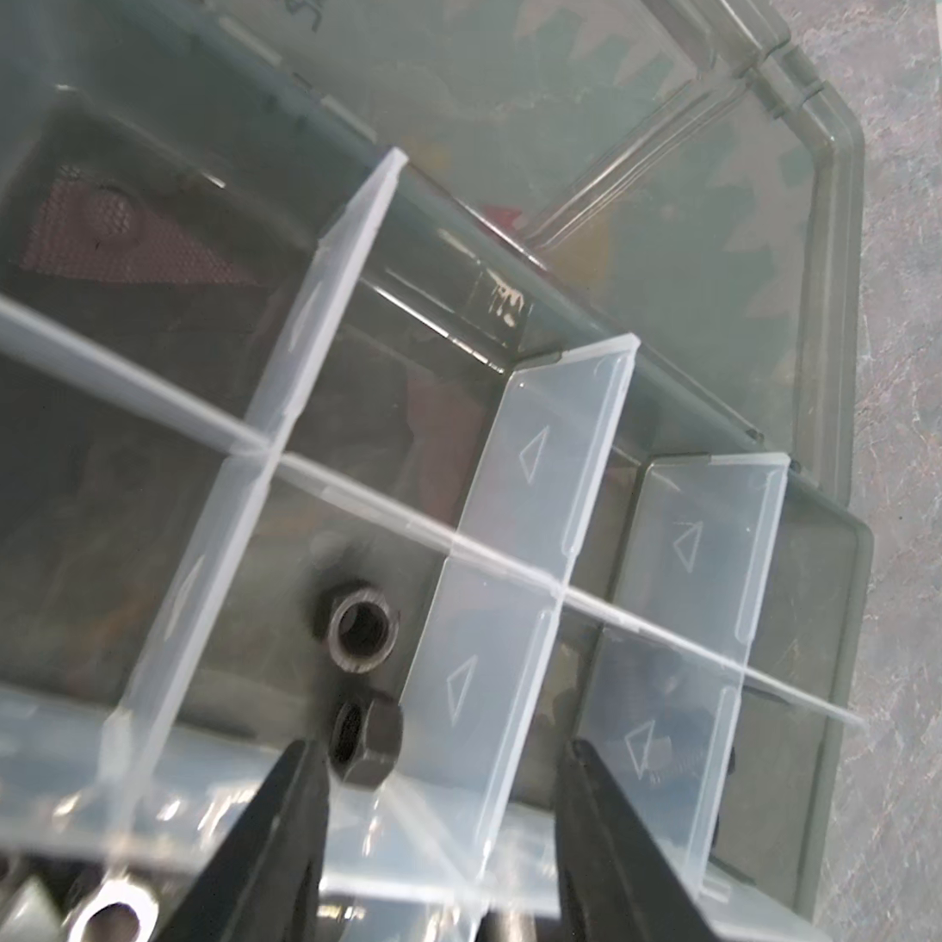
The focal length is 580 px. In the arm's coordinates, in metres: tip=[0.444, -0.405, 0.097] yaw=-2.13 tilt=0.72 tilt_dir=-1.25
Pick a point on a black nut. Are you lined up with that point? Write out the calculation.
Black nut: at (365, 746)
Where the gripper would land if it went straight down: (298, 666)
Error right in the picture ≈ 0.012 m
Error up in the picture ≈ -0.016 m
Picture right, in the arm's axes = (cos(yaw), sin(yaw)) = (cos(-2.13), sin(-2.13)) = (-0.531, -0.848)
Picture up, in the arm's axes = (-sin(yaw), cos(yaw)) = (0.848, -0.531)
Move = error right × picture right + error up × picture up = 0.012 × (-0.531, -0.848) + (-0.016) × (0.848, -0.531) = (-0.020, -0.002) m
New position = tip + move = (0.444, -0.405) + (-0.020, -0.002) = (0.424, -0.407) m
Distance to move = √((-0.020)² + (-0.002)²) = 0.02010 m
Lined up (within 0.02 m)? 0.02010 ≥ 0.02, so no
